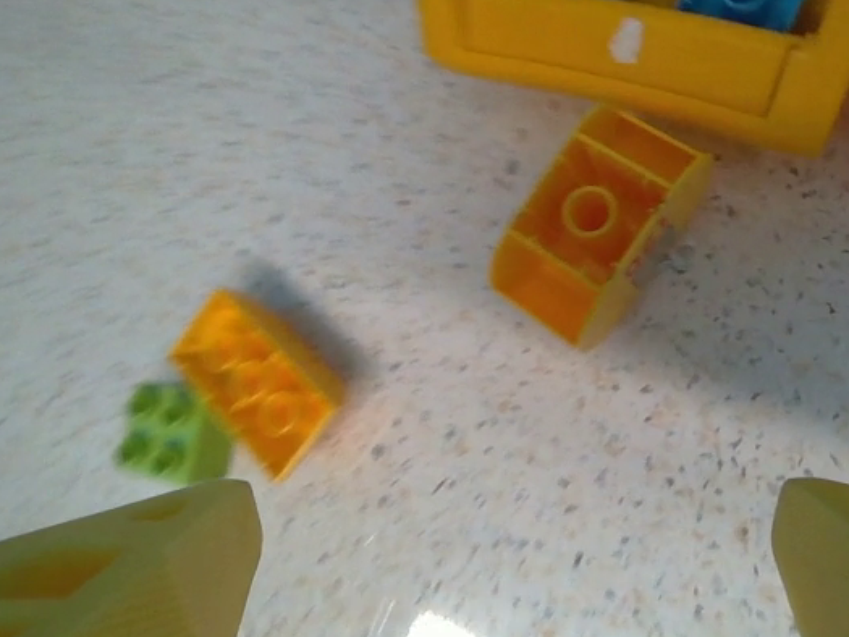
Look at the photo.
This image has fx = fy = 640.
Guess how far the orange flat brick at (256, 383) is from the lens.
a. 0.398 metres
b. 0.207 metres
b. 0.207 metres
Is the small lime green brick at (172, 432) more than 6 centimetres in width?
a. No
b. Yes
a. No
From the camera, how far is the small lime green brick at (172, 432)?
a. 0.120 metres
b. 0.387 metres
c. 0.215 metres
c. 0.215 metres
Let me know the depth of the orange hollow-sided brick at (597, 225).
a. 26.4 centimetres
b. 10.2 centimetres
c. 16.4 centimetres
c. 16.4 centimetres
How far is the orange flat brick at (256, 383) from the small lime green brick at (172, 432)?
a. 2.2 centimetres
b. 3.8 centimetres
b. 3.8 centimetres
